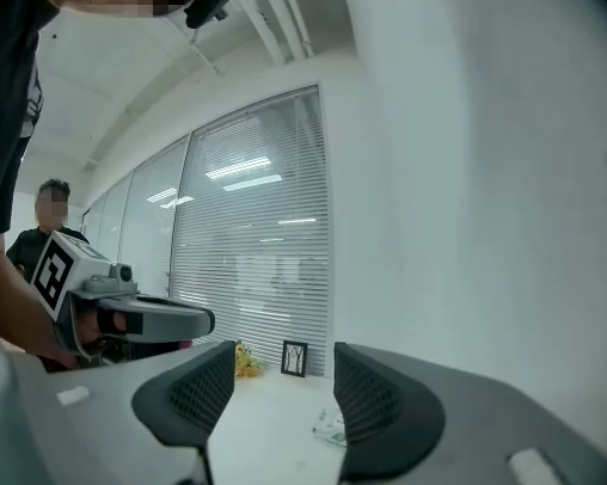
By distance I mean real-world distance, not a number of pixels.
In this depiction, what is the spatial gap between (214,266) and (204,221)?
32.5 centimetres

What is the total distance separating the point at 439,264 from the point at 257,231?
0.886 m

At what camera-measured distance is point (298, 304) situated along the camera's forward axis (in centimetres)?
83.9

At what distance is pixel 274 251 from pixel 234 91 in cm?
147.9

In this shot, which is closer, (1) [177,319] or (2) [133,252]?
(1) [177,319]

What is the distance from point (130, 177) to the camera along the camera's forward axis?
167.9cm

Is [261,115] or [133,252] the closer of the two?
[261,115]

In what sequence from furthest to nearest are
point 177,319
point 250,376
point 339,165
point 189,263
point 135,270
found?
point 135,270
point 189,263
point 339,165
point 250,376
point 177,319

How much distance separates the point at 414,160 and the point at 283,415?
1.167 metres

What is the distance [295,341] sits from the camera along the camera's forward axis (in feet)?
2.569

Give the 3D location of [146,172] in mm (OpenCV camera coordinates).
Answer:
(-1744, -825, 1541)

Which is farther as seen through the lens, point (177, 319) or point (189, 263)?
point (189, 263)

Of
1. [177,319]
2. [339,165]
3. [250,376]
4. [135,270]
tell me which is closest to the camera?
[177,319]

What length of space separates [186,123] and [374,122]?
1.683 m

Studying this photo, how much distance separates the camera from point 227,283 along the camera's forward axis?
3.188 feet

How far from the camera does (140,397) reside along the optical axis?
0.033 m

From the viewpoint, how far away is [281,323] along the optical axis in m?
0.846

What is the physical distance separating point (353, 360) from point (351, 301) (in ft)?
2.354

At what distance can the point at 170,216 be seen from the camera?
122.5 centimetres

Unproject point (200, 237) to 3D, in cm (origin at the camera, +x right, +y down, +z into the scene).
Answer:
(-68.8, -4.2, 109.2)

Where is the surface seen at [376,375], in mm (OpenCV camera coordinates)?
(35, 60, 68)

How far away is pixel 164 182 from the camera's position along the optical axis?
135.5 centimetres

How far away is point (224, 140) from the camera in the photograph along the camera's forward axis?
3.885 ft
